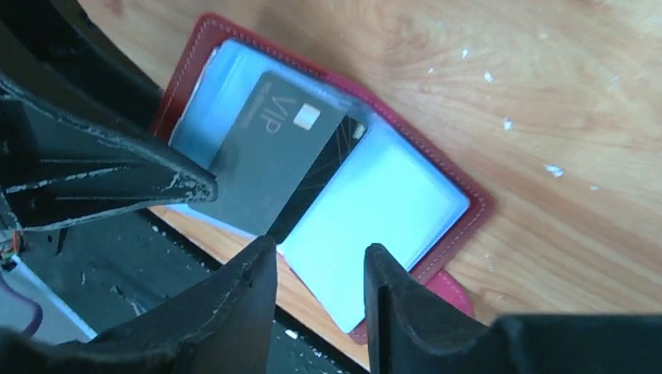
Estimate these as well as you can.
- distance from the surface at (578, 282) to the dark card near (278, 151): 13.7 centimeters
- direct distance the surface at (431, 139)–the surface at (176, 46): 16.5 centimeters
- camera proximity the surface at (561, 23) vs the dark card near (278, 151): The surface at (561, 23)
